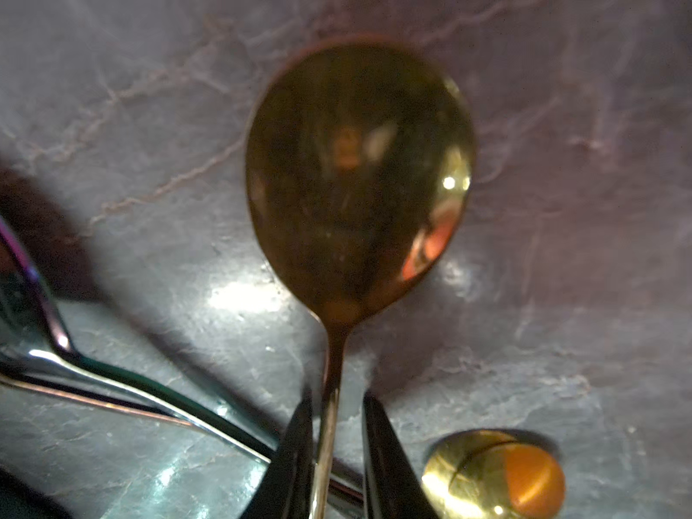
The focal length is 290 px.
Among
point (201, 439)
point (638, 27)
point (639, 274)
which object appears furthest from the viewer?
point (201, 439)

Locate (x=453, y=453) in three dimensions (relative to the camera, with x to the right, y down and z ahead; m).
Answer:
(0.036, 0.060, 0.100)

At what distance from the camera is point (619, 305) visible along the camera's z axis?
0.241ft

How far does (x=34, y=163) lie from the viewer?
61mm

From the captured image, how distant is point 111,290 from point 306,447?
0.066 m

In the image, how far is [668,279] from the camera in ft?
0.228

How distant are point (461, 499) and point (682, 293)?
8.2 centimetres

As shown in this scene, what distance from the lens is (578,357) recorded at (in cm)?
8.2

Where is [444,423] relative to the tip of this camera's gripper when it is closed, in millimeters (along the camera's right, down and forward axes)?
(35, 1, 2)

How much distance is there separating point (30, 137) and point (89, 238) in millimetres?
22

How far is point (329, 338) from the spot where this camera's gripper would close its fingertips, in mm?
35

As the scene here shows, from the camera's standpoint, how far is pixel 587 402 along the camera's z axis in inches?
3.57

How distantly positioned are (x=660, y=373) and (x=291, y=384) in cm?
10.4

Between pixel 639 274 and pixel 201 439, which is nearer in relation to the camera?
pixel 639 274

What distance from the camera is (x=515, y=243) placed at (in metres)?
0.066

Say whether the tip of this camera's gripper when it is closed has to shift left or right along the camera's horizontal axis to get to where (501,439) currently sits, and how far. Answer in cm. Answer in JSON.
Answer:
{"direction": "right", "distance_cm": 5.4}

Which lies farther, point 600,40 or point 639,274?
point 639,274

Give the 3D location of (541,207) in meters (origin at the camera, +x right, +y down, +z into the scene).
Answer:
(0.041, -0.010, 0.062)

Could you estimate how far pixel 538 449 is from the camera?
0.097 meters

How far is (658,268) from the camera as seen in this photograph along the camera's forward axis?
0.068 m

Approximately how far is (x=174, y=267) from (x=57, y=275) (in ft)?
0.110

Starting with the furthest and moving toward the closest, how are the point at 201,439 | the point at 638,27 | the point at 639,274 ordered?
the point at 201,439 > the point at 639,274 > the point at 638,27

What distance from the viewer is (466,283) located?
2.83 inches

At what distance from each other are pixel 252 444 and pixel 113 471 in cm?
8.1

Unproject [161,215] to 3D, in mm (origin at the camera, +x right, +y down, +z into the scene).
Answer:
(-42, -9, 65)

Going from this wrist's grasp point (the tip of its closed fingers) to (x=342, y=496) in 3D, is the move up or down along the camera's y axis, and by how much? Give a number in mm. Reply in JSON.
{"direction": "down", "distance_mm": 38}

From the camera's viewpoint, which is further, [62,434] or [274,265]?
[62,434]
